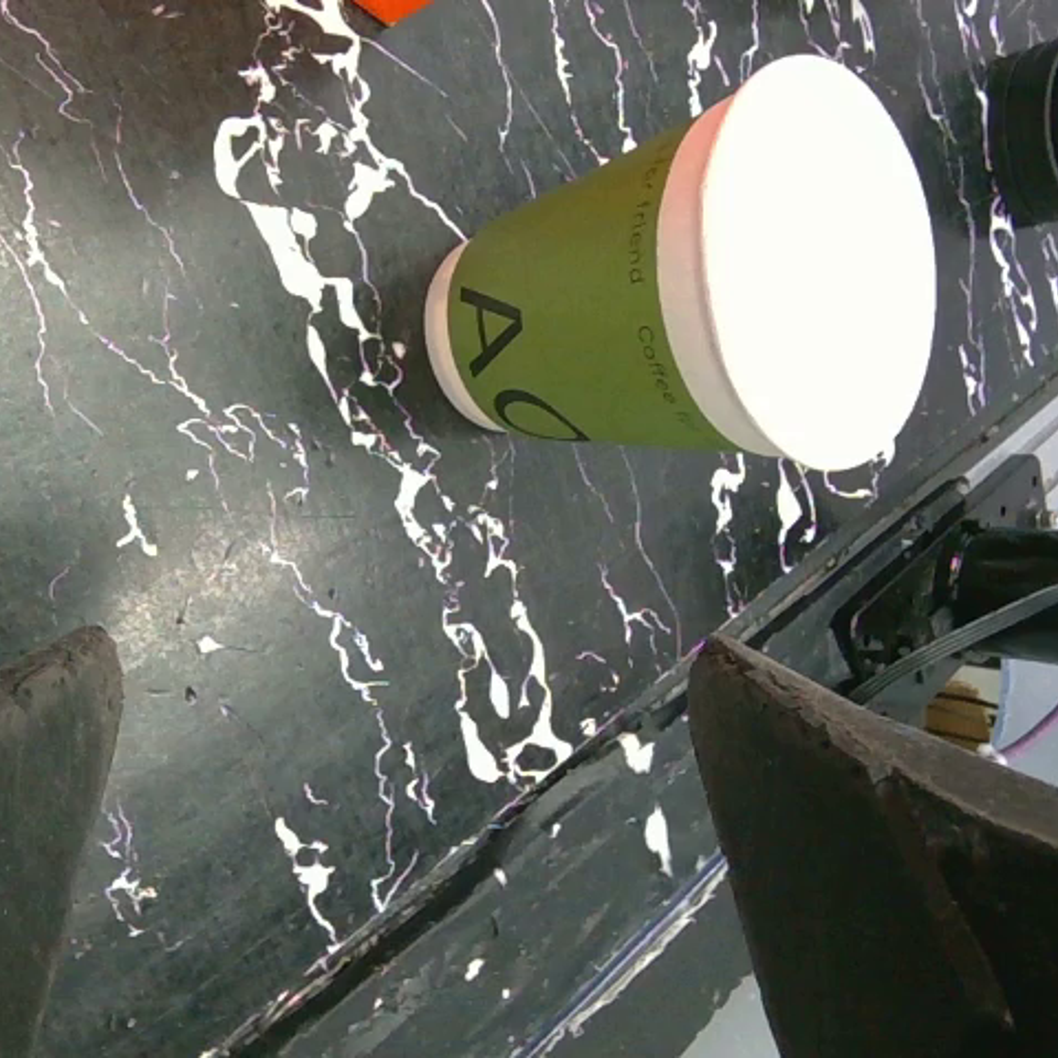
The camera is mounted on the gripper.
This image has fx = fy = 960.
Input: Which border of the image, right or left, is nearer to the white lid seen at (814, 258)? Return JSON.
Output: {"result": "right"}
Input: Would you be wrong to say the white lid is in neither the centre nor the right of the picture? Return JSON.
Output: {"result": "yes"}
